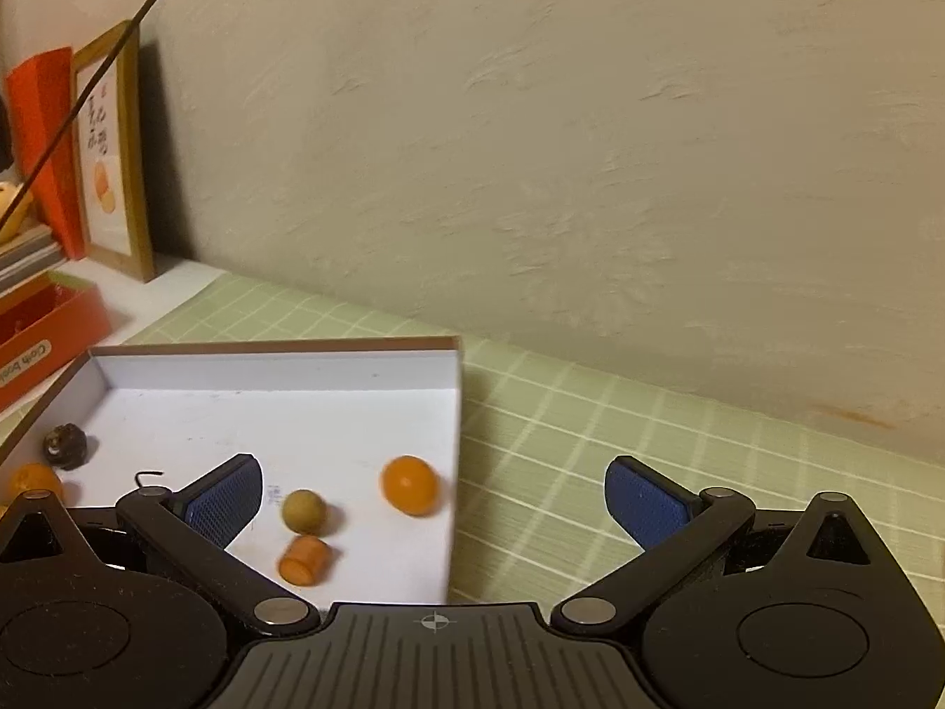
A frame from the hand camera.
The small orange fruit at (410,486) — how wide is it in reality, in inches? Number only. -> 1.3
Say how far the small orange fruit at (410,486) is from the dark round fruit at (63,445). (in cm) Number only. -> 26.3
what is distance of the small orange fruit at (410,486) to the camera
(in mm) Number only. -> 269
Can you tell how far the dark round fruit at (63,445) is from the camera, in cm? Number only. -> 30.7
